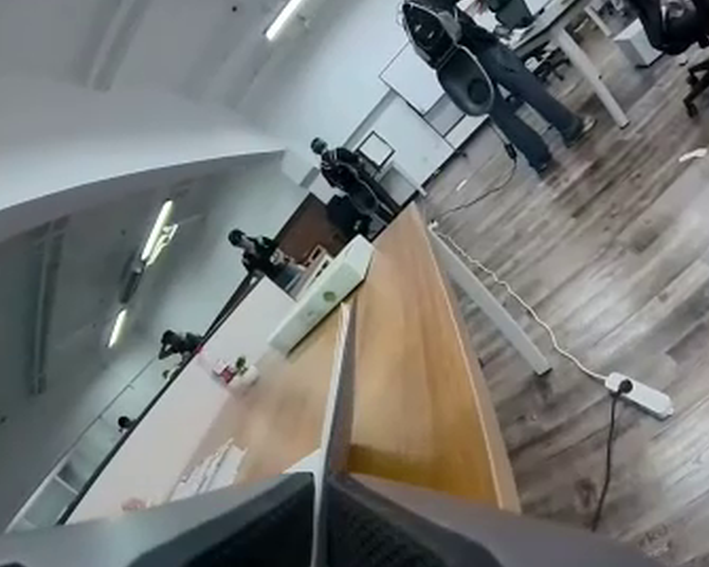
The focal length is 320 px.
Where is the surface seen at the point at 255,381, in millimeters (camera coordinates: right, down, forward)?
(-291, 288, 881)

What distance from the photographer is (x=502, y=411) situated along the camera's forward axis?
1.055 meters

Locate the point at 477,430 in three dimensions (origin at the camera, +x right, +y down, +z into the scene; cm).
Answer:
(7.6, 8.8, 17.9)

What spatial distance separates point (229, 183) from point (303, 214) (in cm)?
138.1

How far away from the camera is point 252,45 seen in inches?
145.13

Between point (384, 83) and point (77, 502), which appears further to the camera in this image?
point (384, 83)

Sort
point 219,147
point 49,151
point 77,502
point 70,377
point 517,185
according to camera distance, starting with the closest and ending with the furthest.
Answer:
1. point 77,502
2. point 49,151
3. point 517,185
4. point 219,147
5. point 70,377

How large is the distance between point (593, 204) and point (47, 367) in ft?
22.563

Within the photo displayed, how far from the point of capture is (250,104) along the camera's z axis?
4532 millimetres

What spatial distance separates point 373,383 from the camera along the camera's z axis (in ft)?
1.086

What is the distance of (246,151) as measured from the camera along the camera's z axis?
141.87 inches

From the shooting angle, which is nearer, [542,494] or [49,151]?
[542,494]

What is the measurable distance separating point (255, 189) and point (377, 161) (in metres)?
2.007

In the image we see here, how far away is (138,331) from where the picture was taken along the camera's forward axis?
5012 millimetres

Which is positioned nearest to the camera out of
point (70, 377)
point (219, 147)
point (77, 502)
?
point (77, 502)

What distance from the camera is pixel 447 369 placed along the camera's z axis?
0.251 metres

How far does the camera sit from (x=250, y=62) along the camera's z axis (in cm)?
395.6

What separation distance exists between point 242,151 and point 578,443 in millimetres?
3892

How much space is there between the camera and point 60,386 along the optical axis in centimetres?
396.3

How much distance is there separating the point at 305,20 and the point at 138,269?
4588 millimetres

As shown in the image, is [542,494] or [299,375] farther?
[542,494]

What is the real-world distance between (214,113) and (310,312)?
422.5 cm

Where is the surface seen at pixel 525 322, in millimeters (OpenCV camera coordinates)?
(731, 155, 1290)
